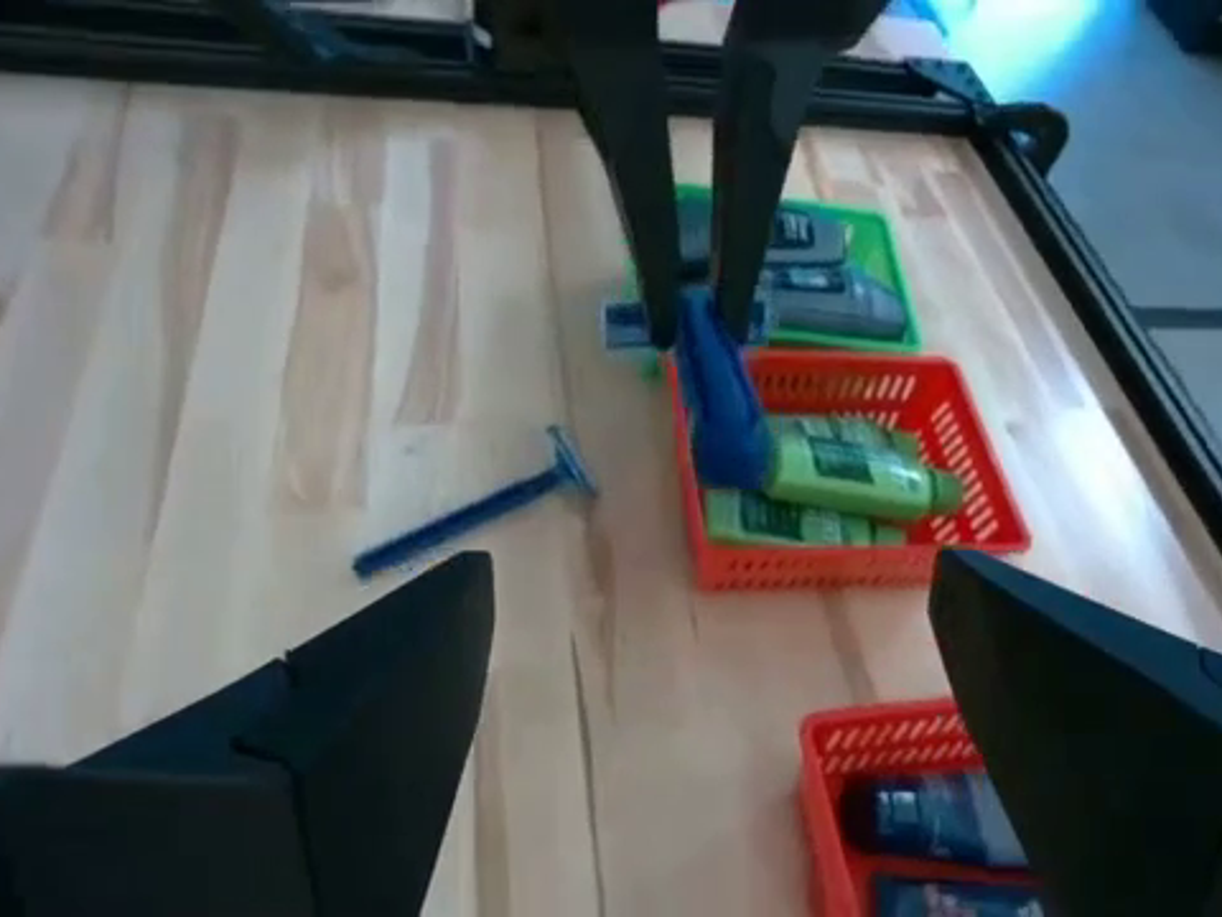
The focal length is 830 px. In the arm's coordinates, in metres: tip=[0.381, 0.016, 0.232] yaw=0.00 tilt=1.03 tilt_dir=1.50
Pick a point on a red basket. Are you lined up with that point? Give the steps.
Red basket: pixel (902, 393)
Going straight down, the gripper lands: below the image
Gap right in the image ≈ 0.144 m
Gap up in the image ≈ 0.242 m
Image right, in the arm's axes = (cos(yaw), sin(yaw)) = (cos(0.00), sin(0.00)) = (1.000, 0.000)
Image up, in the arm's axes = (-sin(yaw), cos(yaw)) = (0.000, 1.000)
Move = gap right · image right + gap up · image up = 0.144 · (1.000, 0.000) + 0.242 · (0.000, 1.000) = (0.144, 0.242) m
Goal = tip + move = (0.381, 0.016) + (0.144, 0.242) = (0.525, 0.258) m
Distance to move = √(0.144² + 0.242²) = 0.282 m
Lined up (within 0.02 m)? 0.282 ≥ 0.02, so no
